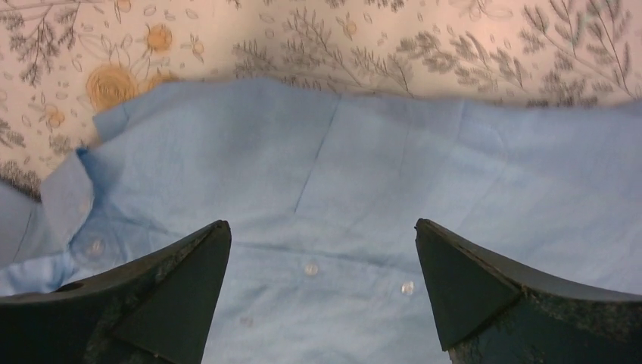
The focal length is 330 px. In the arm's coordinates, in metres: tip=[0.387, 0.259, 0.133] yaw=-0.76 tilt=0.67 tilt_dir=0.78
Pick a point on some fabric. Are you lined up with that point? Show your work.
Fabric: pixel (319, 167)
Where the gripper would land if lowered straight down: (320, 177)
Gap right in the picture ~ -0.001 m
Gap up in the picture ~ 0.008 m
Picture right, in the arm's axes = (cos(yaw), sin(yaw)) = (cos(-0.76), sin(-0.76)) = (0.725, -0.689)
Picture up, in the arm's axes = (-sin(yaw), cos(yaw)) = (0.689, 0.725)
Move = gap right * picture right + gap up * picture up = -0.001 * (0.725, -0.689) + 0.008 * (0.689, 0.725) = (0.005, 0.006) m
Goal = tip + move = (0.387, 0.259) + (0.005, 0.006) = (0.392, 0.265) m
Length of the move = sqrt(0.005**2 + 0.006**2) = 0.008 m
Lined up (within 0.02 m)? 0.008 < 0.02, so yes
